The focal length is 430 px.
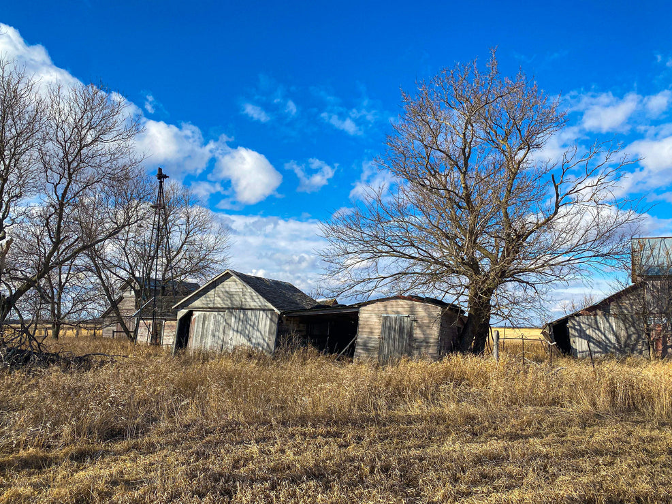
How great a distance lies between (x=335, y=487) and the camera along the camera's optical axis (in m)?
4.17

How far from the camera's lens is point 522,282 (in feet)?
48.0

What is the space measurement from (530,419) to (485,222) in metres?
8.82

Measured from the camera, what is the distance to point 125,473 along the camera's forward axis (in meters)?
4.56

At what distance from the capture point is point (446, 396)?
8.32 m

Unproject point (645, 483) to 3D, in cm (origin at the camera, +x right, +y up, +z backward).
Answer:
(300, -224, -423)

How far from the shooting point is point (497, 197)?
15.2m

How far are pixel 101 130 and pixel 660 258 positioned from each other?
78.9 ft

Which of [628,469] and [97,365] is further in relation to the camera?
[97,365]

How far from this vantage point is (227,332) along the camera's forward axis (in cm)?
2033

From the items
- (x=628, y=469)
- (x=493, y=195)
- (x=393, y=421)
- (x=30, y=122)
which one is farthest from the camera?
(x=493, y=195)

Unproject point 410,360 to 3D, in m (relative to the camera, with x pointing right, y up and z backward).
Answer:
(2.47, -3.58, -14.31)

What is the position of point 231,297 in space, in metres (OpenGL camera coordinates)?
(-4.95, -2.15, -20.57)

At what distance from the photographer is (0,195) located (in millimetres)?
12292

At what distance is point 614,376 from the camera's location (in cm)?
868

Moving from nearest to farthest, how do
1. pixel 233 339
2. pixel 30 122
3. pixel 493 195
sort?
pixel 30 122
pixel 493 195
pixel 233 339

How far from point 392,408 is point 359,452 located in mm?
2603

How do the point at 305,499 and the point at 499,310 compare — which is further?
the point at 499,310

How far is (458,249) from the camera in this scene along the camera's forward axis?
1504 cm

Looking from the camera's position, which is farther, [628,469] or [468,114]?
[468,114]

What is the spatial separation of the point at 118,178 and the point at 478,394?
1296 centimetres

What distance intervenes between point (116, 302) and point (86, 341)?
4174 millimetres

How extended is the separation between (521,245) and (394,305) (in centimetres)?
517
